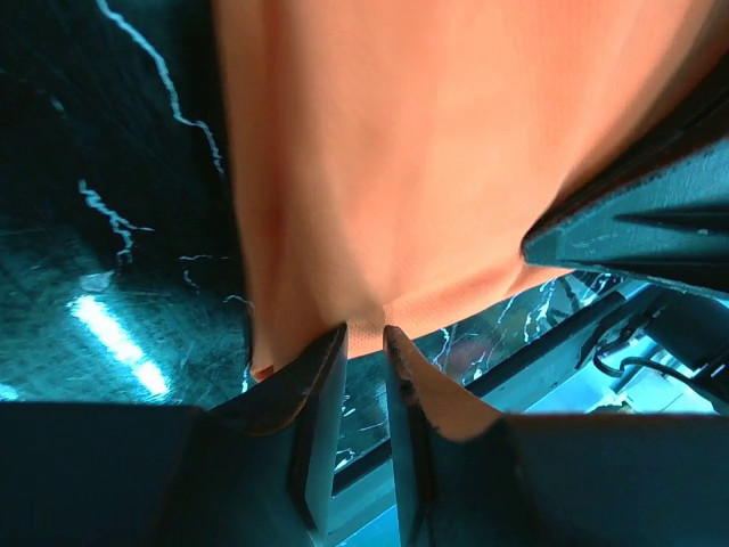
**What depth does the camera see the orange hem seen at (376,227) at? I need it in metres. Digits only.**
0.126

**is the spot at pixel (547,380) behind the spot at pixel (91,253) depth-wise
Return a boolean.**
true

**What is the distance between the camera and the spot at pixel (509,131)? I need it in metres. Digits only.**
0.133

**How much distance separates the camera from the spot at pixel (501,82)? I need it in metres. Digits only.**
0.119

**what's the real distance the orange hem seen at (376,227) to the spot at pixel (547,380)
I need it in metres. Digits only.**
0.338

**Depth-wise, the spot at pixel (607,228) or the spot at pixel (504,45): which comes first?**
spot at pixel (504,45)

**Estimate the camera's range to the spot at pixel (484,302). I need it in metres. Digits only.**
0.191

